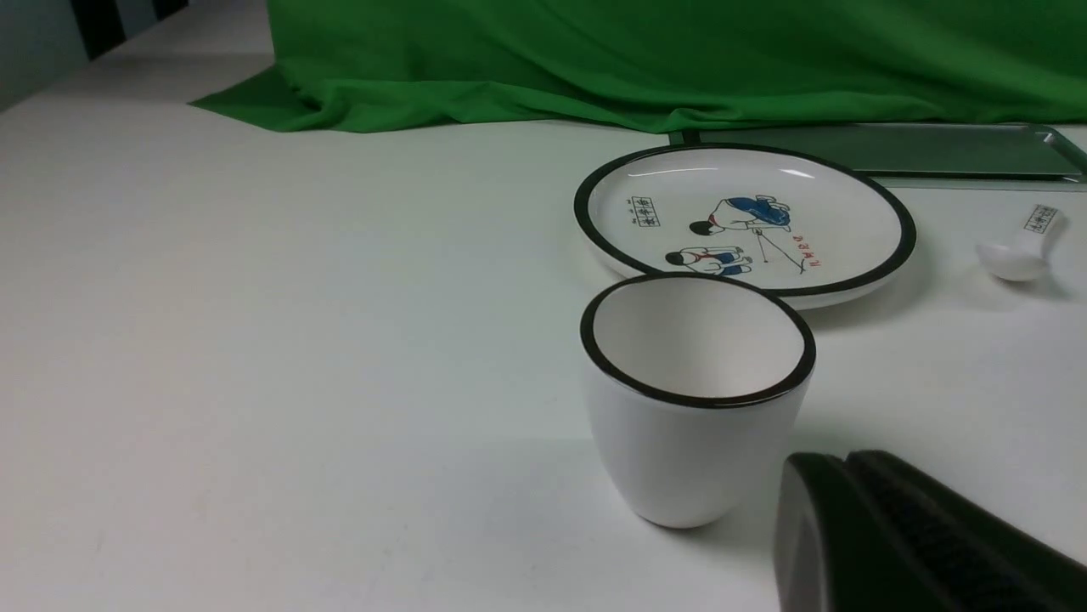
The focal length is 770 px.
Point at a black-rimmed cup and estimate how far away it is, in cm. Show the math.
Pixel: (700, 345)
Endpoints: (694, 273), (708, 523)
Span in the image = √((708 - 694)² + (523 - 273)²) = 250 px
Actual span ≈ 9.0 cm
Depth = focal length × actual span / span in the image = 770 × 9.0 / 250 = 27.7 cm
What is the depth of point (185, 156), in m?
0.576
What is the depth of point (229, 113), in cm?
64.4
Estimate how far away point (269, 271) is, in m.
0.444
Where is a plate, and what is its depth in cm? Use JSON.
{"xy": [749, 213], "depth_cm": 48.1}
